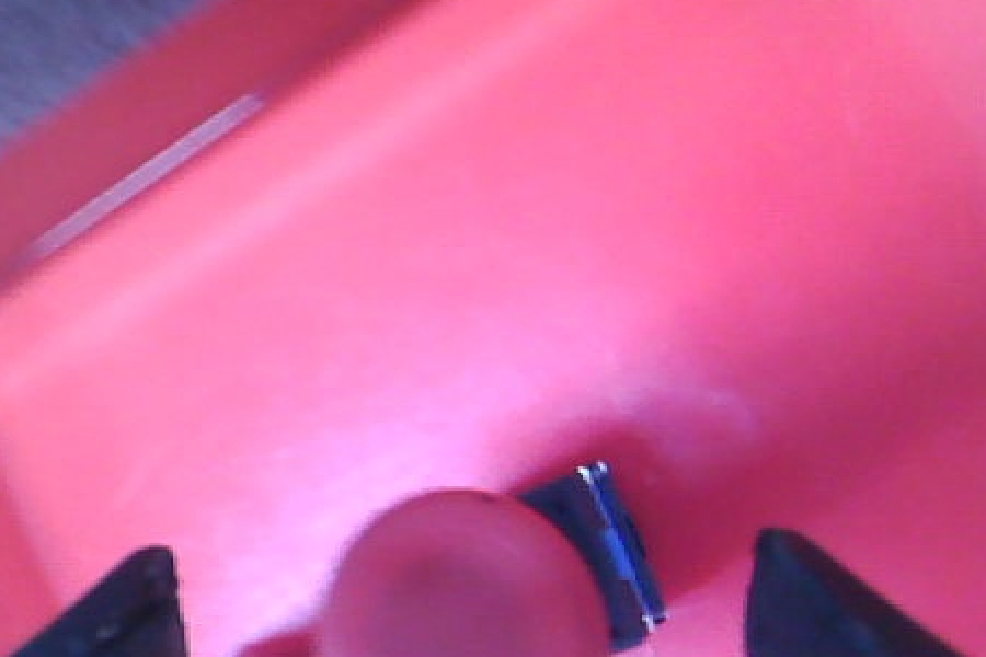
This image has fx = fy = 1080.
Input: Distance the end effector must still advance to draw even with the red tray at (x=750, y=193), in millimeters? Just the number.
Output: 103
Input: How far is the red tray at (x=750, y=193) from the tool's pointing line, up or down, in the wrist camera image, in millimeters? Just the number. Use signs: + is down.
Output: -23
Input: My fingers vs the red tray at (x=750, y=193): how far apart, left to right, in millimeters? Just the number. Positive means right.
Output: 52
